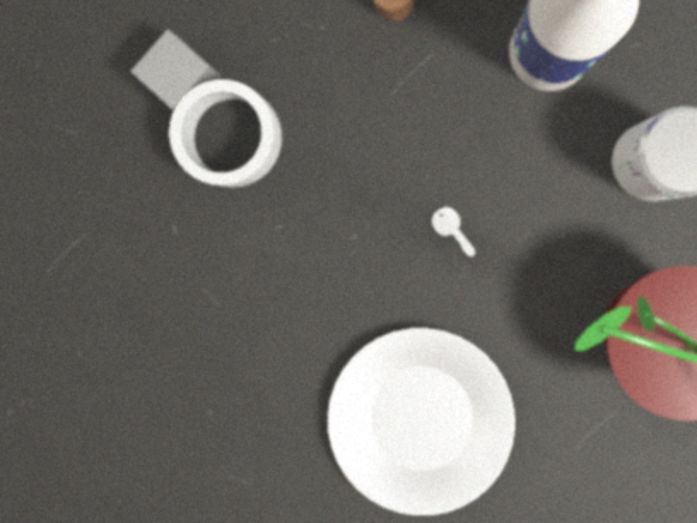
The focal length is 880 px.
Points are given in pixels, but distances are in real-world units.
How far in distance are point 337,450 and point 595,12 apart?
45.9 cm

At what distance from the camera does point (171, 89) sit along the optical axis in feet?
2.644

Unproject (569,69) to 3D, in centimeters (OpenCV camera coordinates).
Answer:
(18.2, -15.8, 71.7)

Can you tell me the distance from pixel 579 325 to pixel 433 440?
17.6cm

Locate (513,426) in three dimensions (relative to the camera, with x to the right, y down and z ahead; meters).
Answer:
(0.153, 0.153, 0.823)

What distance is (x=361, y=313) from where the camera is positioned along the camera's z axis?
2.789 feet

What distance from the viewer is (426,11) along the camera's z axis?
0.835 metres

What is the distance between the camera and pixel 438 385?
33.16 inches

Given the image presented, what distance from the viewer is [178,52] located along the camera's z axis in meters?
0.804

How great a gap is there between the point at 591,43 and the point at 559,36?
24 mm

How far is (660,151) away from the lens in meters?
0.715

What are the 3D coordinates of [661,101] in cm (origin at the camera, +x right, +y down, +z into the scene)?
(29.6, -15.1, 82.0)

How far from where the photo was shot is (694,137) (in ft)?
2.336

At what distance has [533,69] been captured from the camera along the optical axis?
0.762m

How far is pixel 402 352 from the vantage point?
0.837 meters
